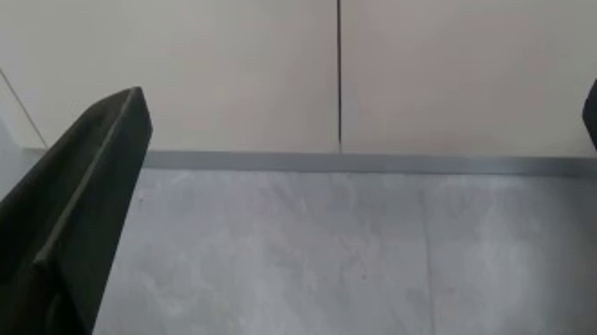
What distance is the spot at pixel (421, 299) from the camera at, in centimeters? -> Roughly 83.0 centimetres
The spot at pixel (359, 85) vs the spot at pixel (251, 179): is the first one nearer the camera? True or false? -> True
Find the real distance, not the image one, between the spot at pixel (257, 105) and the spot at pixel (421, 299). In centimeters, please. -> Roughly 35.7 centimetres
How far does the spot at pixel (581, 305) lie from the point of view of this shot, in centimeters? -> Roughly 80.9 centimetres
